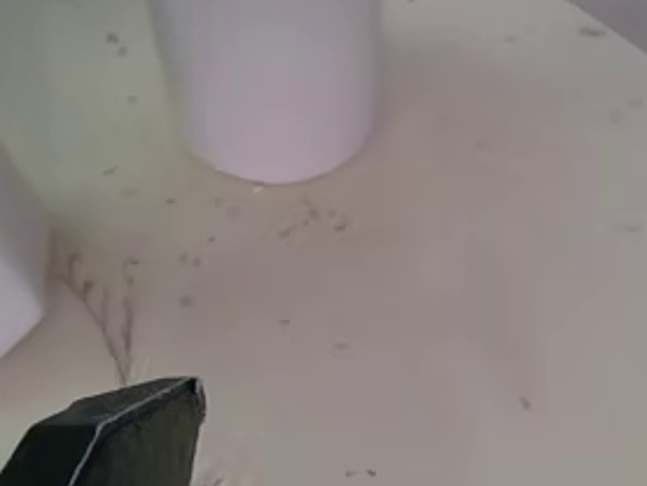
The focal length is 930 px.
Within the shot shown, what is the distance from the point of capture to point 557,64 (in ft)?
1.197

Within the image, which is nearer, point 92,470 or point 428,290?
point 92,470

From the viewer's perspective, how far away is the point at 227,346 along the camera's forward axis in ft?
0.904

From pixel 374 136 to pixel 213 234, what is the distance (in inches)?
2.83

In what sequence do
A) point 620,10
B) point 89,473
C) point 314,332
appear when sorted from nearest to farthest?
point 89,473, point 314,332, point 620,10

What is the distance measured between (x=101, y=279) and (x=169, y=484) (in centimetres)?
20.8

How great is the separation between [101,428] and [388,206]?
241mm

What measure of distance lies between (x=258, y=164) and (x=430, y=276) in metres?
0.069

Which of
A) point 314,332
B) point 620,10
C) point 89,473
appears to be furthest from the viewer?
point 620,10

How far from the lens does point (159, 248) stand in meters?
0.302

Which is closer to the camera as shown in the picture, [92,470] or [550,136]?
[92,470]

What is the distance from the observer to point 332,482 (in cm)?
24.3

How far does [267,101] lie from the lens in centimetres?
29.3

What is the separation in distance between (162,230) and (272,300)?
4.7 centimetres

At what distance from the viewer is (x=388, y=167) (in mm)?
326

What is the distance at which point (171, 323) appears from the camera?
282 millimetres

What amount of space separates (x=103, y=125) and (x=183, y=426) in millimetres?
255

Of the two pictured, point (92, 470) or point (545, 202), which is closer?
point (92, 470)

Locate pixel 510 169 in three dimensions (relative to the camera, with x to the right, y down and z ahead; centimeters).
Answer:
(6.7, -2.6, 32.5)

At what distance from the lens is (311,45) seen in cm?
28.4

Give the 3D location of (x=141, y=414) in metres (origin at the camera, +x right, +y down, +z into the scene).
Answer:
(-0.017, 0.016, 0.086)

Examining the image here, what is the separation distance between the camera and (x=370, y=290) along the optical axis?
0.949ft

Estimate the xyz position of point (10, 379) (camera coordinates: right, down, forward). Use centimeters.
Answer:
(-8.9, 3.9, 26.9)
